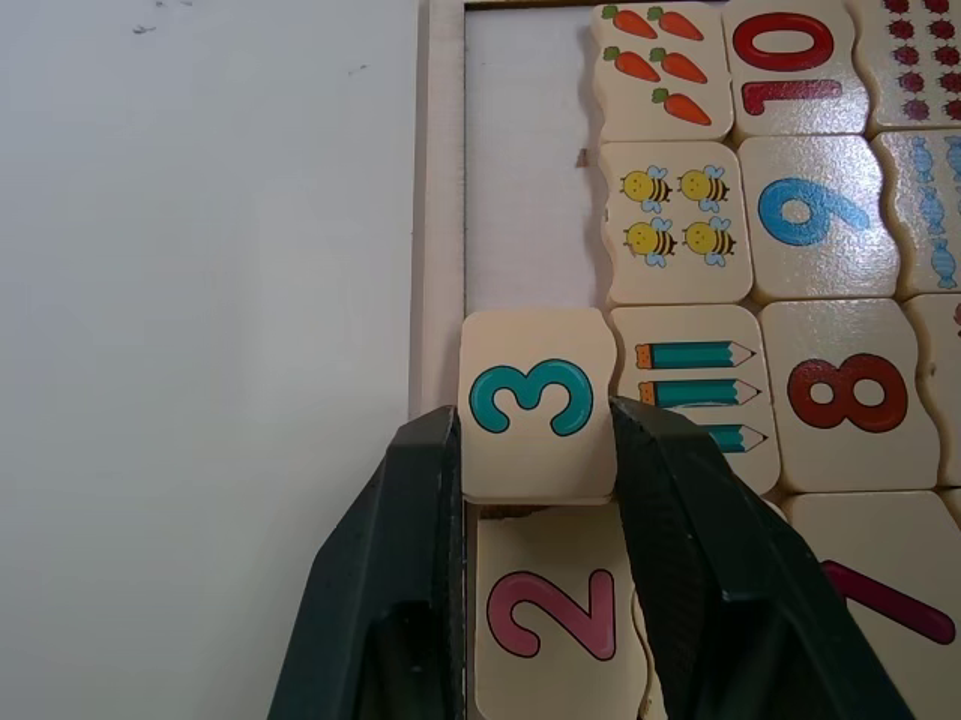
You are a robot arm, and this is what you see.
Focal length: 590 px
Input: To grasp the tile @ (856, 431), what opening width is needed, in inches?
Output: 1.0 inches
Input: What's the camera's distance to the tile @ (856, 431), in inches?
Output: 4.1 inches
